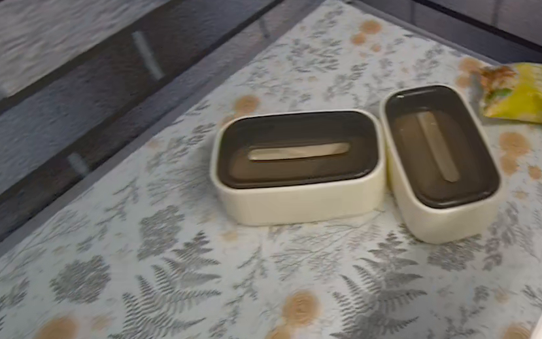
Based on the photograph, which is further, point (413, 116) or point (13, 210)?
point (13, 210)

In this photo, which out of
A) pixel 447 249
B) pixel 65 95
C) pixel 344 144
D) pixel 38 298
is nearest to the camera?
pixel 447 249

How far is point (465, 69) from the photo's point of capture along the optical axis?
0.677 meters

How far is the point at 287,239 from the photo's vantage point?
0.551m

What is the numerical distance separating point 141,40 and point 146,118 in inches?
4.13

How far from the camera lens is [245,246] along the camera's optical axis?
0.557m

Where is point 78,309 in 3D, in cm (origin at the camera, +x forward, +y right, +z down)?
(55.3, -19.4, 14.5)

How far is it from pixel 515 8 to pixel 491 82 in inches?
6.35

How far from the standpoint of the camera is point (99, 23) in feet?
2.151

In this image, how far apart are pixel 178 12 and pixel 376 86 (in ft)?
0.975

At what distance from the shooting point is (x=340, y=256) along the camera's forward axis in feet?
1.703

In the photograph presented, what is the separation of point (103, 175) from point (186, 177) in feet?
0.360

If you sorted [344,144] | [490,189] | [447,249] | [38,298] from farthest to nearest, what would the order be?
[38,298]
[344,144]
[447,249]
[490,189]

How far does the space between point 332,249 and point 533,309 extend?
24.1 cm

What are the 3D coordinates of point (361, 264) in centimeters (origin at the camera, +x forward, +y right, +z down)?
(50.4, 10.6, 10.4)

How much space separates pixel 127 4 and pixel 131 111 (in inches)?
5.30

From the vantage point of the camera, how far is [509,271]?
450 millimetres

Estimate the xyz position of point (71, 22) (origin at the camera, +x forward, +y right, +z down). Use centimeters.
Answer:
(63.4, -21.5, -15.6)

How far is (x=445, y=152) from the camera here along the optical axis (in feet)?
1.636

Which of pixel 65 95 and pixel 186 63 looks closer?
pixel 65 95

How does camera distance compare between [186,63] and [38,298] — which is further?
[186,63]

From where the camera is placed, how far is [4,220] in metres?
0.661

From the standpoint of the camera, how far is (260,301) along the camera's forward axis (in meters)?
0.506
